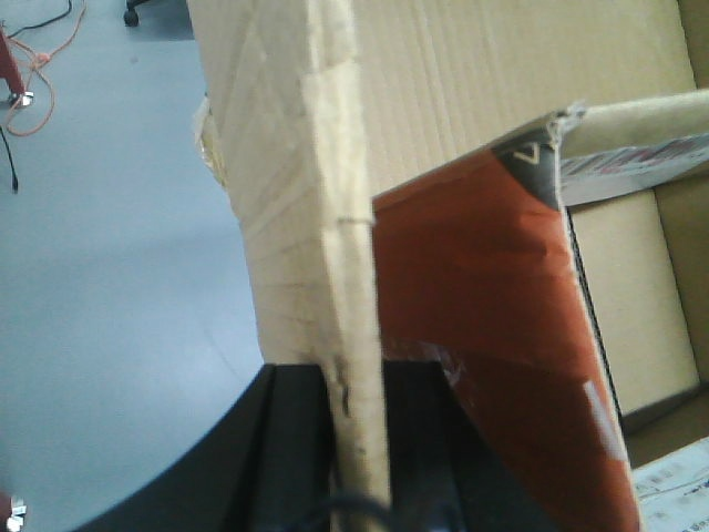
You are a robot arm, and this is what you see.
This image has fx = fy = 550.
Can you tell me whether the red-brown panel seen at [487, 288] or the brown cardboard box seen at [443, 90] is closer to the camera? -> The red-brown panel sits closer.
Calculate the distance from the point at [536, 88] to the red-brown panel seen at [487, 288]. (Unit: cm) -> About 20.6 centimeters apart.
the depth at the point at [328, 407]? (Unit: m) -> Its depth is about 0.091 meters.
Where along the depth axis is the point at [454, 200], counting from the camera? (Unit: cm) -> 15.2 centimeters from the camera.
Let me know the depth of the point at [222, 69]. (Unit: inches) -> The camera is 6.3 inches from the point at [222, 69].
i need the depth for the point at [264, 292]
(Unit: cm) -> Looks like 16.4 centimeters.
